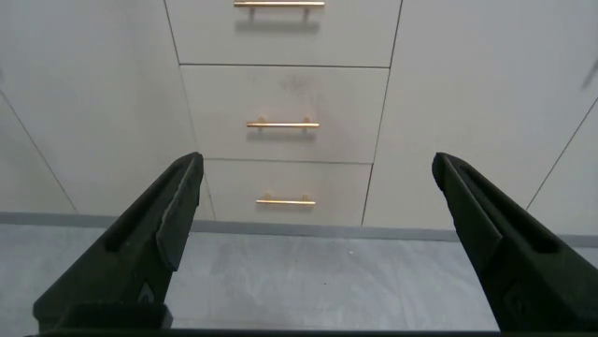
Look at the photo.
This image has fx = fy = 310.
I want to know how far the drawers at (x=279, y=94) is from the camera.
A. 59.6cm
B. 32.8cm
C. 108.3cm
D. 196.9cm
A
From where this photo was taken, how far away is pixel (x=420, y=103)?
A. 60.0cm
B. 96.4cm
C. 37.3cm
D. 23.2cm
A
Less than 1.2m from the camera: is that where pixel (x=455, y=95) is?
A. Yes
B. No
A
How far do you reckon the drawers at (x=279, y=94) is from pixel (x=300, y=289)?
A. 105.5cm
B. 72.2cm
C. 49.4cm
C
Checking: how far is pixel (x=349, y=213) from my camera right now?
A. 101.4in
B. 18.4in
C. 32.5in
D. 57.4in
C
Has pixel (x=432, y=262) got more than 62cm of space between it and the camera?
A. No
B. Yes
B
